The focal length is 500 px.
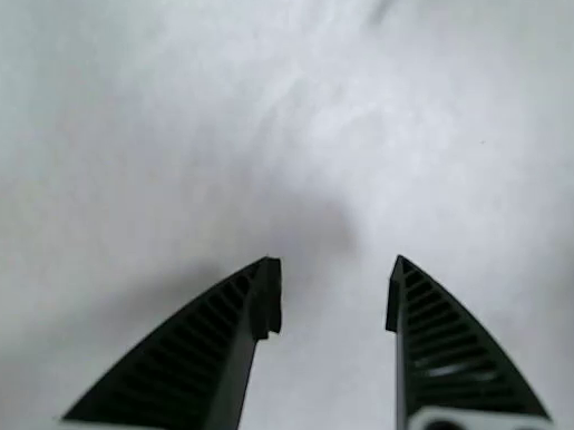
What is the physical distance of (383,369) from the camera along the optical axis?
0.140 metres

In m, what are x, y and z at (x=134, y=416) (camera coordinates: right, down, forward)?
(-0.025, 0.033, 0.084)

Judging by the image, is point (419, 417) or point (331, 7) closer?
point (419, 417)

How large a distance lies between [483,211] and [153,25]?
11.0 centimetres

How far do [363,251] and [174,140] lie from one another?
62 millimetres

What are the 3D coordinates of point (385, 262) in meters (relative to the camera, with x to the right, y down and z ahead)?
(0.028, 0.013, 0.142)

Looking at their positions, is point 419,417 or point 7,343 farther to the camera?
point 7,343

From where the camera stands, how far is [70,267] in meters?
0.140

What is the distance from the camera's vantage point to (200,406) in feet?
0.282

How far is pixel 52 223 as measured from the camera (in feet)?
0.462

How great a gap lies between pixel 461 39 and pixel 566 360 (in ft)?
0.321

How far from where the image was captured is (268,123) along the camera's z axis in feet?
0.474

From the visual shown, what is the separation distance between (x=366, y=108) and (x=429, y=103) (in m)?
0.019

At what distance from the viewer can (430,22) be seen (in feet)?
0.487

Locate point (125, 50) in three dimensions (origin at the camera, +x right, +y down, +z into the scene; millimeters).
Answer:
(-46, -47, 145)

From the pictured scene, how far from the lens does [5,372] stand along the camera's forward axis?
138 millimetres

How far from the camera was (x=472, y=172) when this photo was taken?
14.5 centimetres

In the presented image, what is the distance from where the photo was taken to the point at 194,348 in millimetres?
100

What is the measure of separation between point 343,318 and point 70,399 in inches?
2.99

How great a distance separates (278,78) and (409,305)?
2.98 inches
